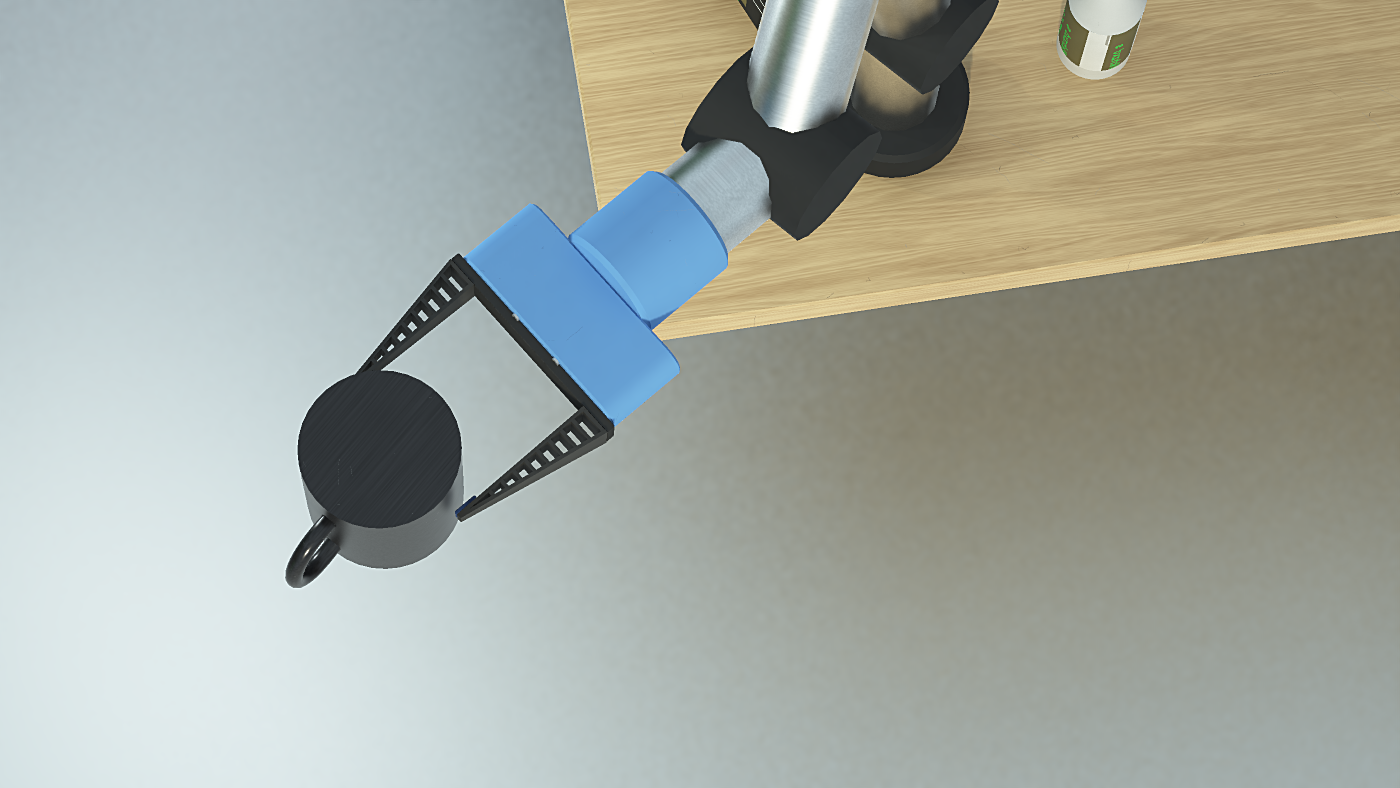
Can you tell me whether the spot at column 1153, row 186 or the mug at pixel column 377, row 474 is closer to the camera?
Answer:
mug at pixel column 377, row 474
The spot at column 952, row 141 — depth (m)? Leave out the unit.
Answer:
2.49
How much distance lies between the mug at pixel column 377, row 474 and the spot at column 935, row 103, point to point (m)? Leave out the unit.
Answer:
0.62
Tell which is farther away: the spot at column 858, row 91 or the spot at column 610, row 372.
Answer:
spot at column 858, row 91
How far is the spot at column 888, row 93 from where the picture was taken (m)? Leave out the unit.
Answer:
2.42
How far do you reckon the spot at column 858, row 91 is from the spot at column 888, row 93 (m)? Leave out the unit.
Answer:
0.04
